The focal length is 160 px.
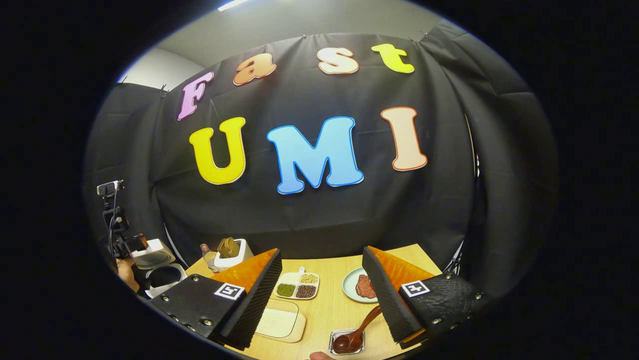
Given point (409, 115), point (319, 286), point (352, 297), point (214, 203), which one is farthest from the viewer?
point (214, 203)

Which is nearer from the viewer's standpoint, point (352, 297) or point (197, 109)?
point (352, 297)

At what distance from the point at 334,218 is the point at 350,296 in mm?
361

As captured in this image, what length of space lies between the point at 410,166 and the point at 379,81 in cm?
46.0

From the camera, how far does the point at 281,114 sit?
0.602 meters

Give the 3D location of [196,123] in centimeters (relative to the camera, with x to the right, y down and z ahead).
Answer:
(-63.5, -34.4, 58.1)

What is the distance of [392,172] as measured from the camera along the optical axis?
61.0 cm

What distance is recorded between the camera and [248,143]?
24.40 inches

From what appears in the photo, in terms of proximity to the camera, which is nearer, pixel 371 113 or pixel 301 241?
pixel 371 113

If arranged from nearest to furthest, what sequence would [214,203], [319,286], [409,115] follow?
[319,286], [409,115], [214,203]

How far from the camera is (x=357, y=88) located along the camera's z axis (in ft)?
1.876

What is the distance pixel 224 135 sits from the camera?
2.000 ft

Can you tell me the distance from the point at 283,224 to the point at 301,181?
224mm

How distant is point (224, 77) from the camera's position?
1.833 feet

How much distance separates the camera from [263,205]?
0.653 meters

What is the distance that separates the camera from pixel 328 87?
1.897ft

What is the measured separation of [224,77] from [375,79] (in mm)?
779

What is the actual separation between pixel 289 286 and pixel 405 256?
48.8cm

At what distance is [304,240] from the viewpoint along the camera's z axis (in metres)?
0.663

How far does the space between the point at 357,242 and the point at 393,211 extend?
0.220 m

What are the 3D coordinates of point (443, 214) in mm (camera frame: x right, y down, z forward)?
(589, 172, 595)

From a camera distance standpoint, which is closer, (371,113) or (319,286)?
(319,286)

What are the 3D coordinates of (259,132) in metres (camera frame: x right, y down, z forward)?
(-0.261, -0.241, 0.613)
